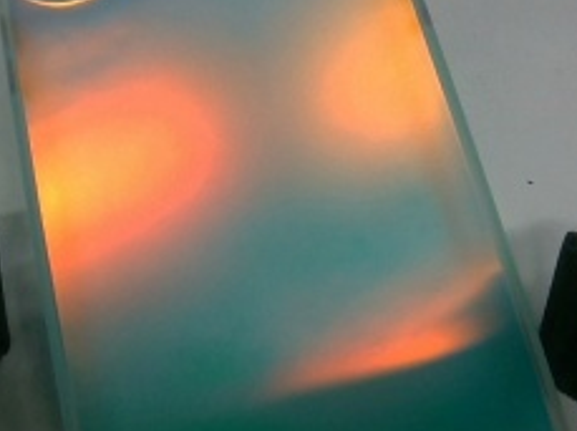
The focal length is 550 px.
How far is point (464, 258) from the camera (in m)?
0.096
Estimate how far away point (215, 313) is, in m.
0.088
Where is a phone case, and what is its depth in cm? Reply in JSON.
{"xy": [301, 371], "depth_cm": 8.4}
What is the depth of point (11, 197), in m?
0.098
